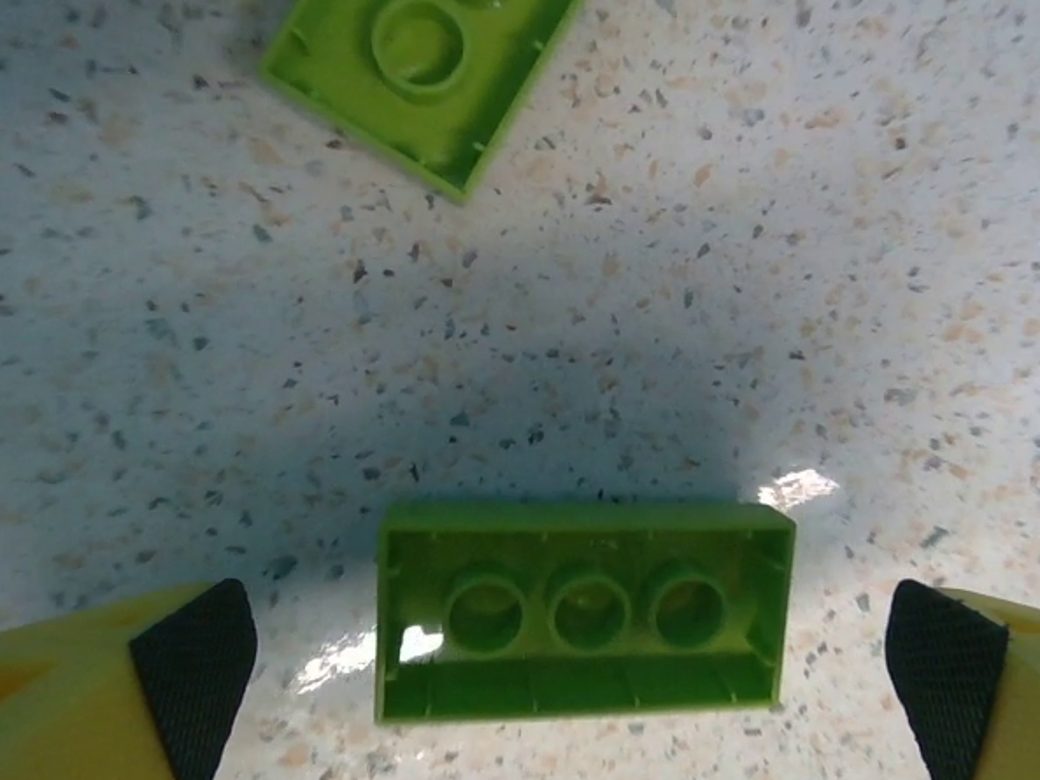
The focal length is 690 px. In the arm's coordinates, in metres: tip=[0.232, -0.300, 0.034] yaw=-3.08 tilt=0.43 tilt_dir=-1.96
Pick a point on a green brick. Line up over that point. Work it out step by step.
Green brick: at (523, 609)
Going straight down, the gripper lands at: (555, 586)
Error right in the picture ~ -0.005 m
Error up in the picture ~ -0.003 m
Picture right, in the arm's axes = (cos(yaw), sin(yaw)) = (cos(-3.08), sin(-3.08)) = (-0.998, -0.062)
Picture up, in the arm's axes = (-sin(yaw), cos(yaw)) = (0.062, -0.998)
Move = error right * picture right + error up * picture up = -0.005 * (-0.998, -0.062) + (-0.003) * (0.062, -0.998) = (0.005, 0.003) m
Target = tip + move = (0.232, -0.300) + (0.005, 0.003) = (0.237, -0.297) m
Distance to move = sqrt(0.005**2 + 0.003**2) = 0.006 m
Already lined up (within 0.02 m)? 0.006 < 0.02, so yes
